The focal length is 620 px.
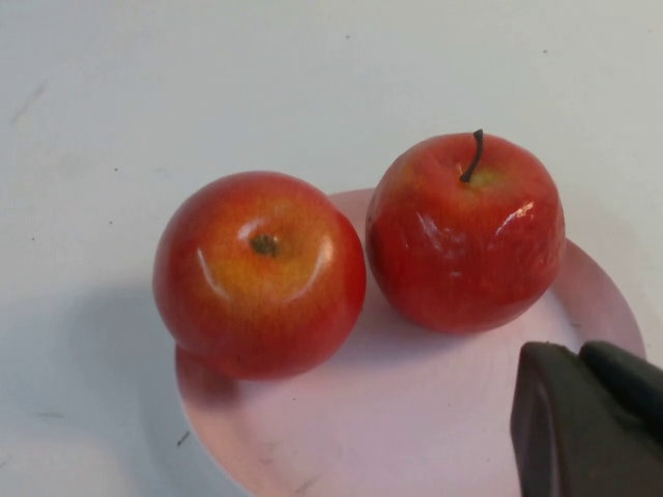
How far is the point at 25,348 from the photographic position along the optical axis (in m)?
0.230

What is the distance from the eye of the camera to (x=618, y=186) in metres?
0.269

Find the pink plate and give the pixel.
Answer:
(394, 425)

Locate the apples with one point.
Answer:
[259, 271]

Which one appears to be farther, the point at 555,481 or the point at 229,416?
the point at 229,416

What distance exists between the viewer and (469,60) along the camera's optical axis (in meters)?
0.343

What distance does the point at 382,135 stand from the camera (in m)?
0.301

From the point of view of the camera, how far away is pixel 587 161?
0.930ft

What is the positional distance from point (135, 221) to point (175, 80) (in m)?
0.101

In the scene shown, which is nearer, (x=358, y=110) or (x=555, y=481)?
(x=555, y=481)

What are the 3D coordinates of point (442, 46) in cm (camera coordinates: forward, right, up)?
(35.4, 6.5, 11.9)

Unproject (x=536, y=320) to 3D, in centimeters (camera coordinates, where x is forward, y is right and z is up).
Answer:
(23.2, 7.7, -2.4)

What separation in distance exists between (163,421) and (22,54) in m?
0.247

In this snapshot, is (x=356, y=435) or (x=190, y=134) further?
(x=190, y=134)

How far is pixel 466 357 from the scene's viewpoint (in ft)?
0.730

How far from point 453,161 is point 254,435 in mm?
110

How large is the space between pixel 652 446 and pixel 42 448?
0.617 ft

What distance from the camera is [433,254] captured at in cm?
18.5

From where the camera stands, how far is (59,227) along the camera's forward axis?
266mm
